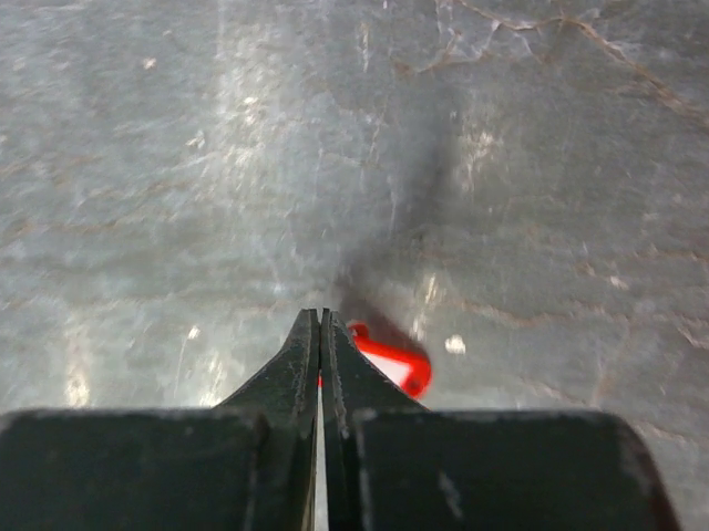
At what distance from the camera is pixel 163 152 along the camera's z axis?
153 millimetres

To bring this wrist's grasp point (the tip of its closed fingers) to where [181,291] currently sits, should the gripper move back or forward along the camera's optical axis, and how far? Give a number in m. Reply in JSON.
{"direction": "forward", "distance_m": 0.025}

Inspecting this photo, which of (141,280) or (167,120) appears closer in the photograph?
(167,120)

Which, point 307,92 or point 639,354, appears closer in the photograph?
point 307,92

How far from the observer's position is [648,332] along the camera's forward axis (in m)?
0.162

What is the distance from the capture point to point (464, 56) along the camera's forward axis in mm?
133

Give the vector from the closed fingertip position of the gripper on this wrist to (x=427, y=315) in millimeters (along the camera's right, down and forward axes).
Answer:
(36, 0, 19)

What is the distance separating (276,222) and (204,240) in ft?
0.090

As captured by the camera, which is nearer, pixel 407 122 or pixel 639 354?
pixel 407 122

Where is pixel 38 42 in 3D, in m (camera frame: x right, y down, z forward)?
(-0.098, -0.070, 0.142)

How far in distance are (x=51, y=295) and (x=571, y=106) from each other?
0.194 m

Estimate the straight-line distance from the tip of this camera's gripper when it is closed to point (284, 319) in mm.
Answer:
30

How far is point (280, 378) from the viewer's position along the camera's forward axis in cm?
9.2

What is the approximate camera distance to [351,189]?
15.2 cm

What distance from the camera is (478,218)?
0.498ft

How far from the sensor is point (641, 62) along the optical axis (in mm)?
130

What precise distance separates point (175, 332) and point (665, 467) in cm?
19.2

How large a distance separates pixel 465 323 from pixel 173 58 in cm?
12.7

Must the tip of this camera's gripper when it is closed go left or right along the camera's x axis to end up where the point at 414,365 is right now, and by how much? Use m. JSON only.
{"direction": "right", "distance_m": 0.032}

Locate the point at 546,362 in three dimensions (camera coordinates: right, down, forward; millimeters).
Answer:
(67, 34, 171)

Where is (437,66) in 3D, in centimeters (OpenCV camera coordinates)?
(2.3, -5.6, 13.5)

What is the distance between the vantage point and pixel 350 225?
0.157 meters

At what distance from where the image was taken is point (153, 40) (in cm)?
13.9

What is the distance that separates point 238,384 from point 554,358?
0.390 ft

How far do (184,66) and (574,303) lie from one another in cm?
14.4
